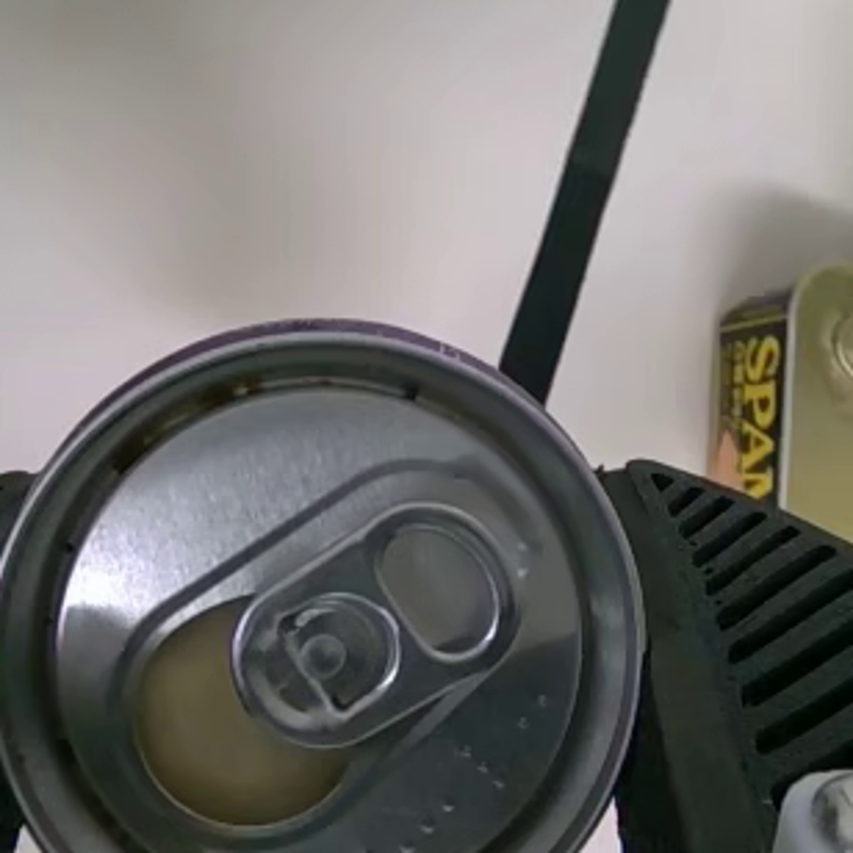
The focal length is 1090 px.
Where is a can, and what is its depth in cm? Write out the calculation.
Location: (314, 616)
Endpoints: (7, 550), (622, 755)
Apparent size = √((622 − 7)² + (755 − 550)²) = 648 px
Physical size ≈ 5.4 cm
Depth = focal length × physical size ÷ apparent size = 1090 × 5.4 ÷ 648 = 9.1 cm
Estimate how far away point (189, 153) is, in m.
0.337
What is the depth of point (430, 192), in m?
0.356
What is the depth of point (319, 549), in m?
0.093
